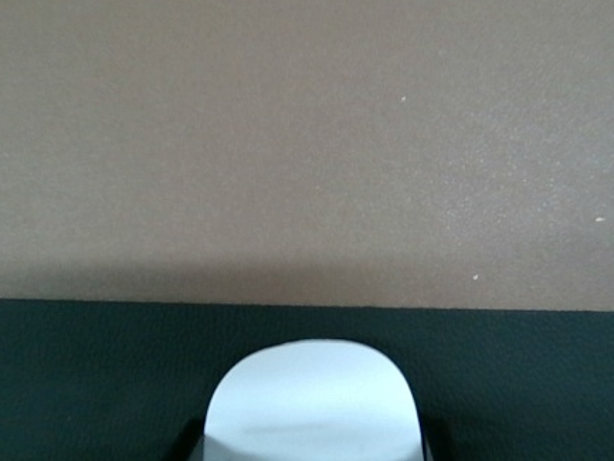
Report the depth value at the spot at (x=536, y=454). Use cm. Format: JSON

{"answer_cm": 15.6}

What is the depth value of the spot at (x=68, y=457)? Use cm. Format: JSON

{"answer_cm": 16.6}

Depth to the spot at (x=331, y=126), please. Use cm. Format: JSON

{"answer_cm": 16.2}

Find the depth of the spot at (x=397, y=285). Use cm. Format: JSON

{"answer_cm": 16.0}

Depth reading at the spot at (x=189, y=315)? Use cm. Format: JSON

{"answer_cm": 16.4}

